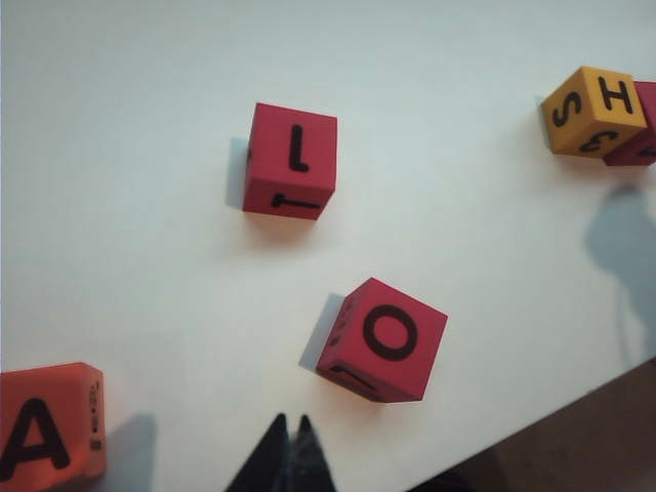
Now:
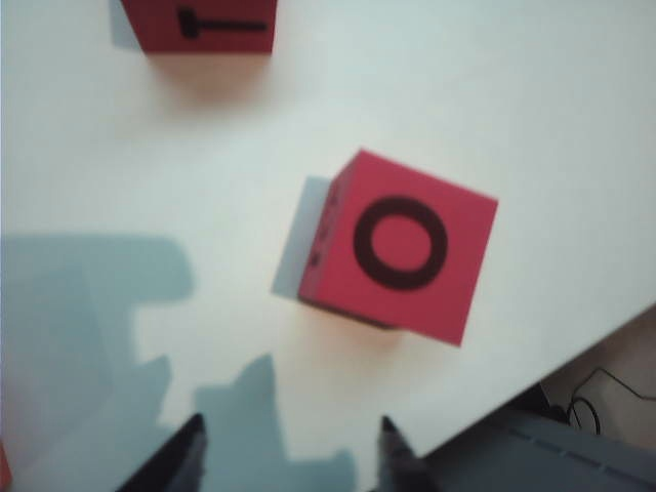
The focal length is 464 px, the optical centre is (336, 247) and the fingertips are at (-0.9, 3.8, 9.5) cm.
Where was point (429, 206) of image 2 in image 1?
[408, 314]
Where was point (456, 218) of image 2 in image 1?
[423, 323]
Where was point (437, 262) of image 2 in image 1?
[411, 346]
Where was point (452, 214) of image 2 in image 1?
[421, 320]
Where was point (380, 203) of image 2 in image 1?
[380, 308]
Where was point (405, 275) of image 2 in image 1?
[392, 351]
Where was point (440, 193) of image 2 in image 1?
[414, 307]
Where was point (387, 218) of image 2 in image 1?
[383, 317]
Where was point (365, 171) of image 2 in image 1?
[372, 289]
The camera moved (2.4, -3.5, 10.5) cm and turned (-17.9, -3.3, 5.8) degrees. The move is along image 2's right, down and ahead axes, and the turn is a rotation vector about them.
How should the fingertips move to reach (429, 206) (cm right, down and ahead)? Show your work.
In image 1: (408, 314)
Lens distortion: small
With the camera's turn undone = (408, 314) rotated by (17.9, 3.3, -5.8) degrees = (435, 159)
Shift in y = 159 - 206 = -47 px
Pixels from centre = 159 - 247 = -88 px
Depth = (focal length · move down - pixels from centre · move ahead) / shift = (464 · (-3.5) - (-88) · 10.5) / (-47) = (-1624 - (-924)) / (-47) = -700 / (-47) = 14.9 cm
Right of the camera = (x - centre x) · depth / focal length = (429 - 336) · 14.9 / 464 = 3.0 cm
Down from the camera = (y - centre y) · depth / focal length = (206 - 247) · 14.9 / 464 = -1.3 cm
Offset = (right, down, depth) - fingertips = (3.0, -1.3, 14.9) - (-0.9, 3.8, 9.5) = (3.9, -5.1, 5.4) cm
Between the fingers? no
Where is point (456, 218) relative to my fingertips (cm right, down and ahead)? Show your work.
In image 1: (423, 323)
Lens distortion: small
With the camera's turn undone = (423, 323) rotated by (17.9, 3.3, -5.8) degrees = (451, 166)
Shift in y = 166 - 218 = -52 px
Pixels from centre = 166 - 247 = -81 px
Depth = (focal length · move down - pixels from centre · move ahead) / shift = (464 · (-3.5) - (-81) · 10.5) / (-52) = (-1624 - (-850.5)) / (-52) = -773.5 / (-52) = 14.9 cm
Right of the camera = (x - centre x) · depth / focal length = (456 - 336) · 14.9 / 464 = 3.9 cm
Down from the camera = (y - centre y) · depth / focal length = (218 - 247) · 14.9 / 464 = -0.9 cm
Offset = (right, down, depth) - fingertips = (3.9, -0.9, 14.9) - (-0.9, 3.8, 9.5) = (4.8, -4.7, 5.4) cm
Between the fingers? no
